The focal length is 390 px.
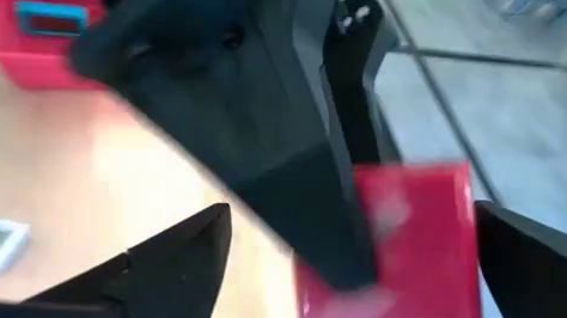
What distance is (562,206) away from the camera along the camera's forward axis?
193.9 centimetres

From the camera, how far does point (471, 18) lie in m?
2.68

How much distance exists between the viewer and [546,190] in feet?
6.42

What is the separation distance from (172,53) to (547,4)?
387.5 centimetres

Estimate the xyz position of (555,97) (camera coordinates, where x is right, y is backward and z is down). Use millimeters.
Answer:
(1879, -2508, -426)

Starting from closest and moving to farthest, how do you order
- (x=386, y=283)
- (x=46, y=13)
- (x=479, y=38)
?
1. (x=386, y=283)
2. (x=46, y=13)
3. (x=479, y=38)

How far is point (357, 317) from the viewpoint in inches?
3.77

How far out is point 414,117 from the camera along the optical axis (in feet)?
6.27

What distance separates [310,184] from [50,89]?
417 millimetres

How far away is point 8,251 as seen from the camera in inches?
12.85

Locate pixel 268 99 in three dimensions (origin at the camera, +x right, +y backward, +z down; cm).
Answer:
(-0.3, -8.3, -1.3)

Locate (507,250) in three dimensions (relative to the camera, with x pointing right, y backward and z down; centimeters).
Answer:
(5.2, -8.5, 2.1)

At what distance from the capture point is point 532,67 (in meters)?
2.62

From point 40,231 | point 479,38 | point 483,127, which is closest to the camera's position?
point 40,231

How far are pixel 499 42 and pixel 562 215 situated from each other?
1.35 meters

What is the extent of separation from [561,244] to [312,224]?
0.167 ft

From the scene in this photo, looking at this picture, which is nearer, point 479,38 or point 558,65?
point 479,38

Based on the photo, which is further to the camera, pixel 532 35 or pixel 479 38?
pixel 532 35

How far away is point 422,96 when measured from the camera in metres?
2.02

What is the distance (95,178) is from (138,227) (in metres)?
0.06

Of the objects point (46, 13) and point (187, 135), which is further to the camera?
point (46, 13)

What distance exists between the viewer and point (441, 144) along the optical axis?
187.6 centimetres
